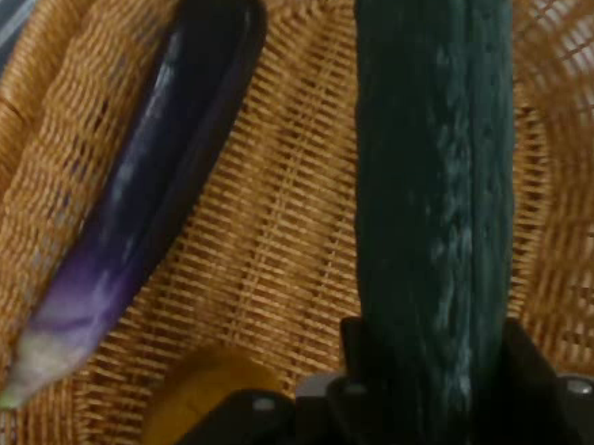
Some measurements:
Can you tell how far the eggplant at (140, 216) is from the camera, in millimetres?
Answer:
345 millimetres
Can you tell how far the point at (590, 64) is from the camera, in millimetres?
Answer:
348 millimetres
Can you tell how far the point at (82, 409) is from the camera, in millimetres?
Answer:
351 millimetres
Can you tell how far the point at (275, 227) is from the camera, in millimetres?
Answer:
363 millimetres
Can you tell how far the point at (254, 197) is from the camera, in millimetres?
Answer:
366 millimetres
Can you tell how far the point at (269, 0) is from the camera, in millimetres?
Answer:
383 millimetres
